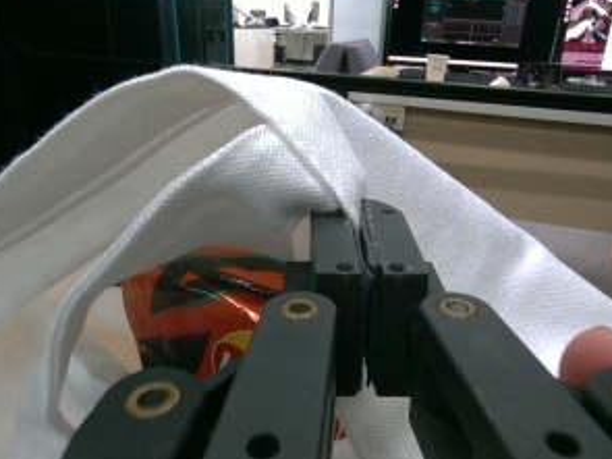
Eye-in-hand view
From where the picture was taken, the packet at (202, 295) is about 19.2 cm away.
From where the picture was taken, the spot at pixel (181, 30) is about 166.5 cm away.
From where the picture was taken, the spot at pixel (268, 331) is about 6.8 cm away.
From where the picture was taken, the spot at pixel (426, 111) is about 148.5 cm away.
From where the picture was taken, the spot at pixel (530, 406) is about 5.2 cm away.
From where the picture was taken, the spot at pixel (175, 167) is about 14.7 cm away.
